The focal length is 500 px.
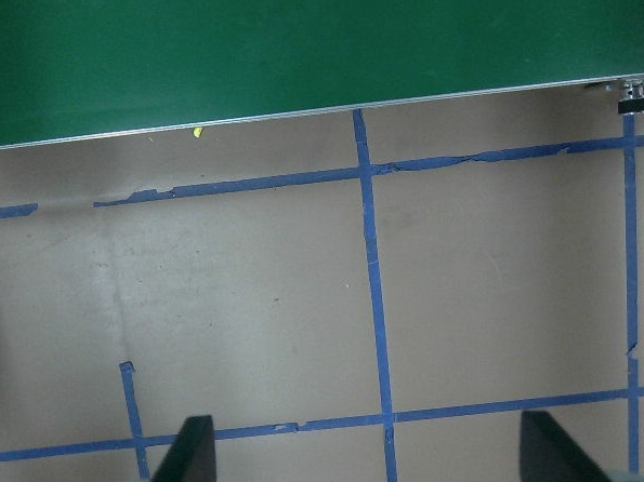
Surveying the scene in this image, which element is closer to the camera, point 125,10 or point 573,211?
point 125,10

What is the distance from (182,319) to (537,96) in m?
0.385

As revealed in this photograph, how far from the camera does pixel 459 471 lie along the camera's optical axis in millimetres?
496

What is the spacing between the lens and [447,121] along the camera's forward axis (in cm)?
44.8

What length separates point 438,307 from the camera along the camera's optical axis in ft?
1.550

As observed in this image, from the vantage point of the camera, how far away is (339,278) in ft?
1.542

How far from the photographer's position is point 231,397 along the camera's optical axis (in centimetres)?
48.8

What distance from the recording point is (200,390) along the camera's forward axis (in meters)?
0.488

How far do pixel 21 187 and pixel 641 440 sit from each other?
2.108ft

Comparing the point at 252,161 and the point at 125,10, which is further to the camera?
the point at 252,161

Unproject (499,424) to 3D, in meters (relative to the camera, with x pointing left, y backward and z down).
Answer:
(-0.174, -0.488, 0.180)

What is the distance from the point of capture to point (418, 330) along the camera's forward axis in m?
0.476

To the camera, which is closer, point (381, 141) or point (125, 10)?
point (125, 10)

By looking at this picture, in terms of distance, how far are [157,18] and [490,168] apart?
0.303 metres

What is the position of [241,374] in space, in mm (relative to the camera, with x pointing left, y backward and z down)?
(77, -485, 129)

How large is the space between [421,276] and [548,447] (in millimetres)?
345

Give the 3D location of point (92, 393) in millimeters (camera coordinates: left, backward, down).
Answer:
(224, -490, 150)

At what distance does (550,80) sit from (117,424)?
0.494 meters

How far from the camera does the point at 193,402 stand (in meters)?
0.490

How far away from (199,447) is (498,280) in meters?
0.393

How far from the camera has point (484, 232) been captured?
1.515ft
